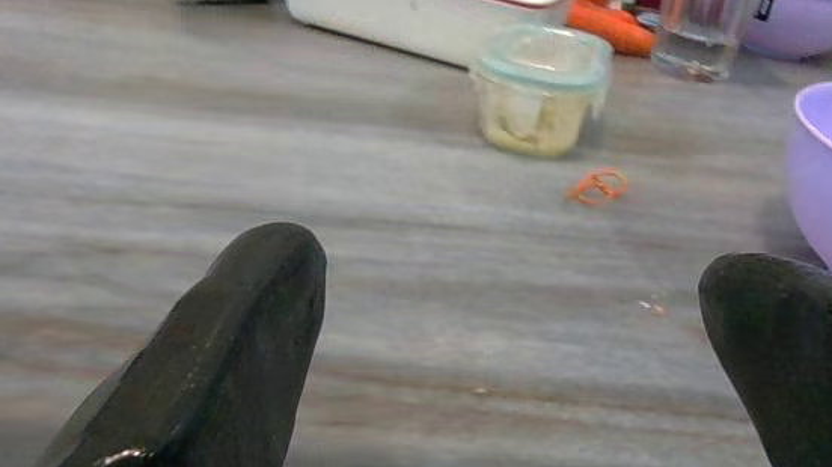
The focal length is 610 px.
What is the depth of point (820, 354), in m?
0.075
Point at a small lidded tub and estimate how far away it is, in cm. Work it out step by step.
Pixel: (544, 89)
Edge pixels: (473, 84), (605, 97)
Span in the image = √((605 - 473)² + (97 - 84)²) = 133 px
True span ≈ 6.7 cm
Depth = focal length · true span / span in the image = 610 · 6.7 / 133 = 30.7 cm
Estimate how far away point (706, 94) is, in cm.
42.5
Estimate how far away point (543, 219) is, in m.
0.254
